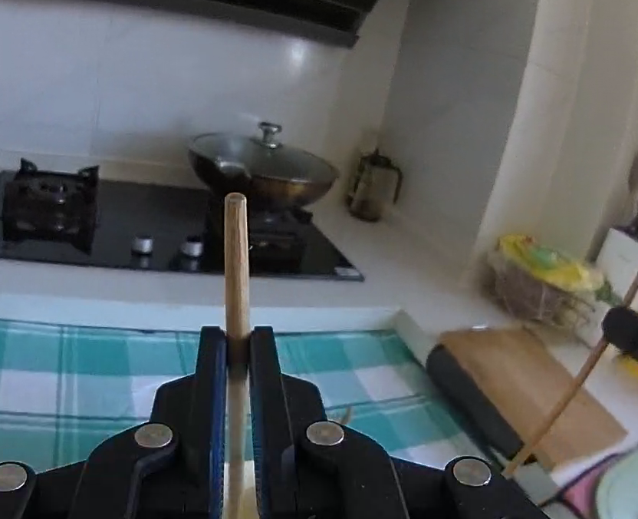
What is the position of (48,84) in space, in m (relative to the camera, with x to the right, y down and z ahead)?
(-0.620, -0.406, 0.921)

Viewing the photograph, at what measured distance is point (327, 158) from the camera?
130.9 centimetres

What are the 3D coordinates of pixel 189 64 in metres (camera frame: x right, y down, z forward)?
(-0.303, -0.471, 1.044)

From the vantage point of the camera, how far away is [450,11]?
104.1cm

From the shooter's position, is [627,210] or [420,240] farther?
[420,240]

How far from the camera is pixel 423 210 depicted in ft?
3.793

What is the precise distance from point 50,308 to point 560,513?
2.439ft

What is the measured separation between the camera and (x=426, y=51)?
113.7 centimetres

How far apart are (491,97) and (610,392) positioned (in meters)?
0.650

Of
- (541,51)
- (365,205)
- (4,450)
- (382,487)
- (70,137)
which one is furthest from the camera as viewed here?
(365,205)

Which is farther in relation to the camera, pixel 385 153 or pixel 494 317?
pixel 385 153

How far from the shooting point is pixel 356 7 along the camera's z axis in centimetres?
100.7

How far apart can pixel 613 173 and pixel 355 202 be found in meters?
0.684

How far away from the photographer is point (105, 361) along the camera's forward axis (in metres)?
0.585

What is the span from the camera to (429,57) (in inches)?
44.51

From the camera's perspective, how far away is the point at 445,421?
0.676m

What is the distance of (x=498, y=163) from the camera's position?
937 mm

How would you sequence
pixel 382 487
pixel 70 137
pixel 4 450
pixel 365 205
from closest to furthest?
pixel 382 487
pixel 4 450
pixel 70 137
pixel 365 205

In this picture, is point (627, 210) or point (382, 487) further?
point (627, 210)

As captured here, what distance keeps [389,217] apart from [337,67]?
0.426 meters

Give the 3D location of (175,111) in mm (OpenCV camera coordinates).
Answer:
(-347, -362, 1084)

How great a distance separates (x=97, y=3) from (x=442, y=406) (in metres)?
1.083

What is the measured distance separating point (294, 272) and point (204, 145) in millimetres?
311
